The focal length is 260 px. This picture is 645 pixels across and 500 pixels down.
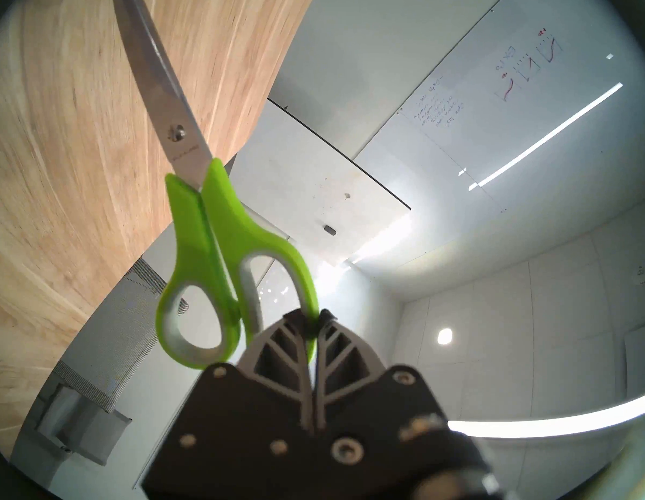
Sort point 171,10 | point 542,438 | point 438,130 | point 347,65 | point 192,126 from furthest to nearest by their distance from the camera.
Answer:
point 438,130 → point 347,65 → point 542,438 → point 171,10 → point 192,126

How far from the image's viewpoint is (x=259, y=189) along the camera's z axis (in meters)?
2.561

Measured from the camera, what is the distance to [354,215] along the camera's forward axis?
2377 mm

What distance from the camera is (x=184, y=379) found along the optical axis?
1922mm

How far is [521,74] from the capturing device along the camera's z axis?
1.367 metres

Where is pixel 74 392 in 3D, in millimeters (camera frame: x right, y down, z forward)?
(-1648, 962, 1341)

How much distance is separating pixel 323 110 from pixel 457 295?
92.44 inches

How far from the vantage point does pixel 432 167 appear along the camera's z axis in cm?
207.6

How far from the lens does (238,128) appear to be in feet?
2.478

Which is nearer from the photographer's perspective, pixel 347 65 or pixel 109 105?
pixel 109 105

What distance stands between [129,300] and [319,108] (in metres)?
1.916

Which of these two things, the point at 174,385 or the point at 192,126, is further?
the point at 174,385

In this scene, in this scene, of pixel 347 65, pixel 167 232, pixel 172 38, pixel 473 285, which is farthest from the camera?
pixel 473 285

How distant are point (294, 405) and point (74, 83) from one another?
34.5 cm

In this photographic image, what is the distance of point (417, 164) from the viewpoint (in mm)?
2104

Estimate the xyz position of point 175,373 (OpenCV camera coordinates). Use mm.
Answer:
(-1160, 990, 1909)

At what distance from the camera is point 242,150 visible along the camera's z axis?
227.8cm

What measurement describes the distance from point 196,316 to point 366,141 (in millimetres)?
2086

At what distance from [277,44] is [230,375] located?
29.52 inches

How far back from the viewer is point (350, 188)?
2.192m

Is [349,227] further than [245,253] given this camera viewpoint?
Yes

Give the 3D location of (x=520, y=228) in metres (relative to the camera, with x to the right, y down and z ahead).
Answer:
(1.727, -0.187, 2.138)

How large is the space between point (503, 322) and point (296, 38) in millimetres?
2820
